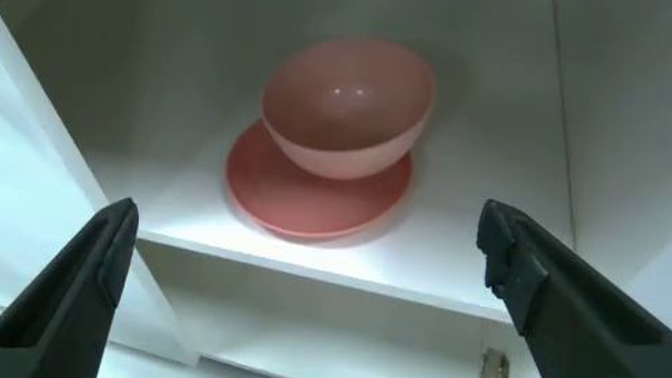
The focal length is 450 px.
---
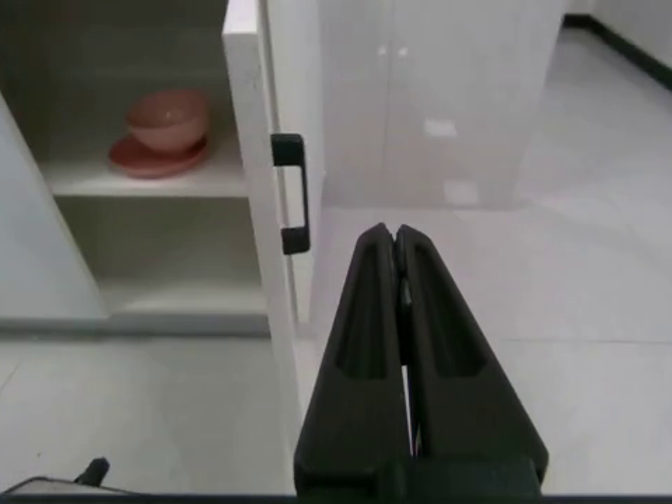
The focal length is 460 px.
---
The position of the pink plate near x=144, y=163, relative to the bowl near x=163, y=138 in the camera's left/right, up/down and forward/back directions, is 4 cm left, 4 cm down and 2 cm forward.
